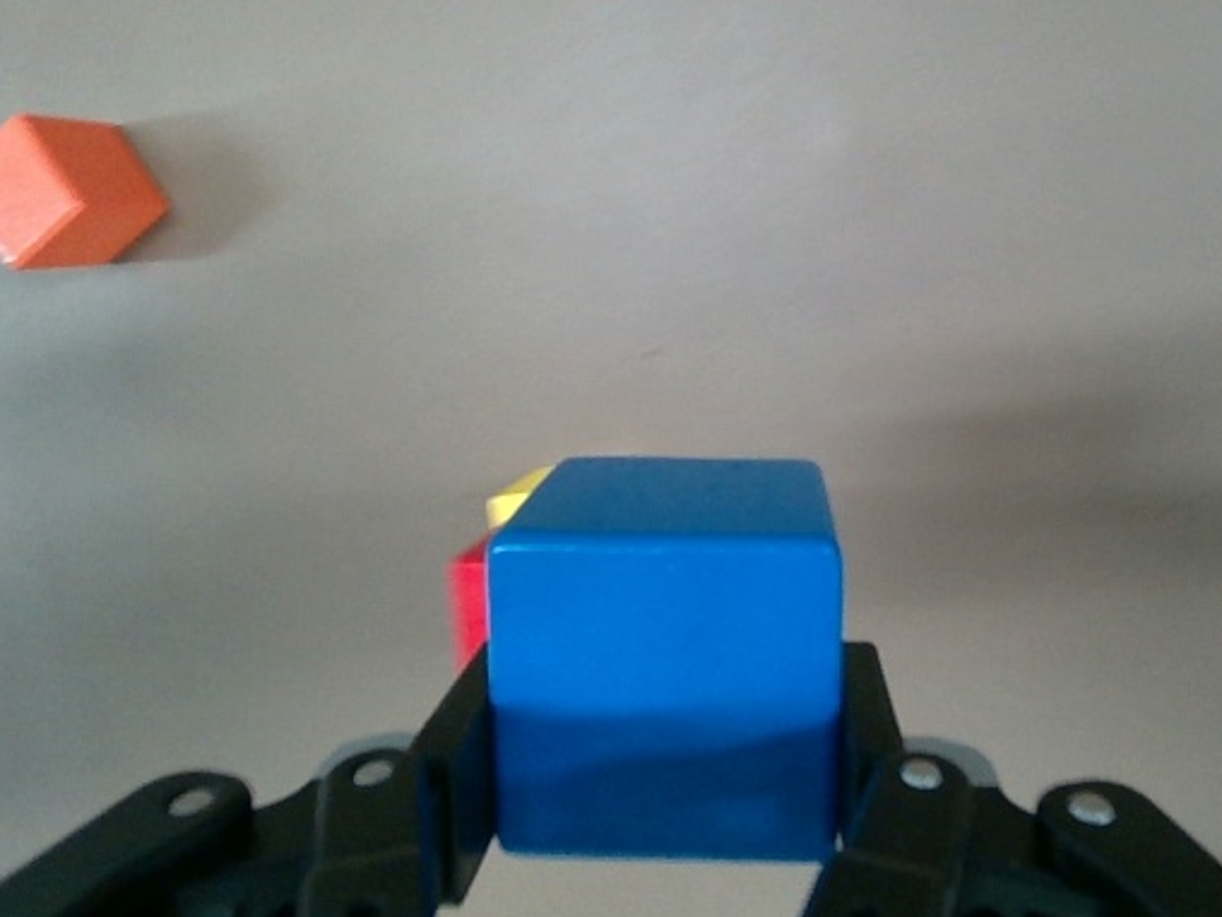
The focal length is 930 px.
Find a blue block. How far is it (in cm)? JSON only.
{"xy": [660, 590], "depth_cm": 12.8}
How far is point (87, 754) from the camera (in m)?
0.49
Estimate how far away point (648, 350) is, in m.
0.40
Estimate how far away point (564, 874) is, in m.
0.44
